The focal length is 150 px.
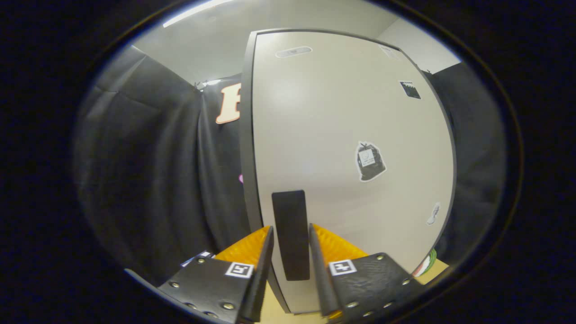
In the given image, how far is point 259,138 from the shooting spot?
0.518 ft

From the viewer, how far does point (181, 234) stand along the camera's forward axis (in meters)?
0.540

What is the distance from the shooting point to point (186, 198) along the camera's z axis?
2.157 ft

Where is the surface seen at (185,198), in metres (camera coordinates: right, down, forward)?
(-0.594, 0.193, 0.649)

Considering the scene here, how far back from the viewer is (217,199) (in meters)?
0.769

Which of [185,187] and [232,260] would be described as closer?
[232,260]

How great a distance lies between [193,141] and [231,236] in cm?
70.5

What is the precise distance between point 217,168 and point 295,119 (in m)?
0.755

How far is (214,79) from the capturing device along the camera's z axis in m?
0.832

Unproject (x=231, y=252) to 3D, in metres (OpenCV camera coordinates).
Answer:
(-0.041, 0.065, 0.077)

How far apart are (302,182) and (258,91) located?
5.38 inches

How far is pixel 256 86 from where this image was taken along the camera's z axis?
0.518 feet

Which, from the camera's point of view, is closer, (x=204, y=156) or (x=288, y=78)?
(x=288, y=78)

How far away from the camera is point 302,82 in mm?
159

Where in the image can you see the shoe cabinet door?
(351, 135)

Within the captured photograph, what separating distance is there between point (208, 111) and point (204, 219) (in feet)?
2.632

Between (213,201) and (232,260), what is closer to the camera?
(232,260)

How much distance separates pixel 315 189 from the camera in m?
0.153
